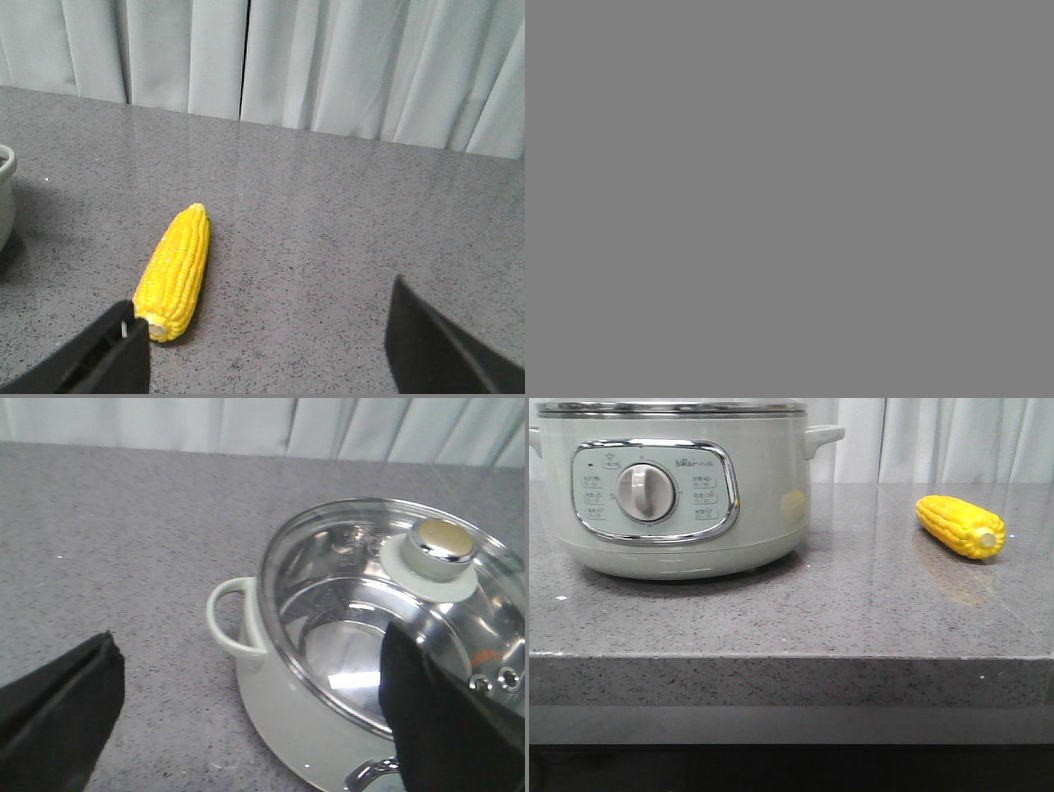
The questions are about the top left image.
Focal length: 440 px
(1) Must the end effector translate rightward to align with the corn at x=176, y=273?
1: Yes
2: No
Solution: 2: No
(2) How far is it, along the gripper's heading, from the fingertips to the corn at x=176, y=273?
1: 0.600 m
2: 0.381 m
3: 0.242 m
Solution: 3: 0.242 m
